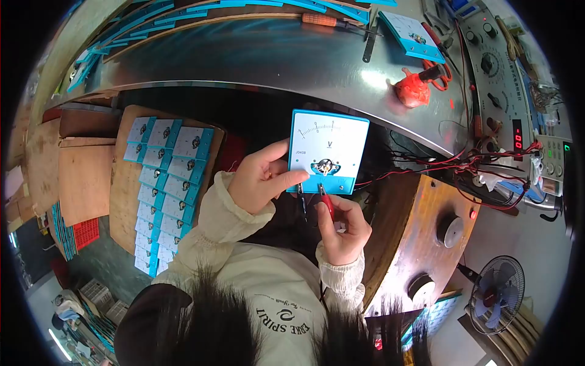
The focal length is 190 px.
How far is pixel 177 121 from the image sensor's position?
18.35 inches

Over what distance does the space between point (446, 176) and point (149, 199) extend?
5.071 ft

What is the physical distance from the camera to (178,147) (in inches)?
18.05

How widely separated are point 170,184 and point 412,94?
2.024 feet

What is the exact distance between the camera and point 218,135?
0.502 m

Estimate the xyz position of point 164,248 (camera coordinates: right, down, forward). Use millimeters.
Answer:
(-437, 194, 510)

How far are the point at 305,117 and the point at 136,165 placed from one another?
2.135ft

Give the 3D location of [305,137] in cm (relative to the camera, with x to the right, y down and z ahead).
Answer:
(1.6, -6.5, 21.9)

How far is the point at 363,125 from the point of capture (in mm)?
212

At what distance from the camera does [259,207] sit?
230 millimetres

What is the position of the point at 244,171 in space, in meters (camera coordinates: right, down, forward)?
(-0.058, -0.025, 0.226)

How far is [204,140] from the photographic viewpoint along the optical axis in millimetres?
476

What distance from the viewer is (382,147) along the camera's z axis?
1005 mm

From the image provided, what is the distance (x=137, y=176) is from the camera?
507mm

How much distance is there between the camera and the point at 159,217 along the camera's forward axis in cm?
49.9
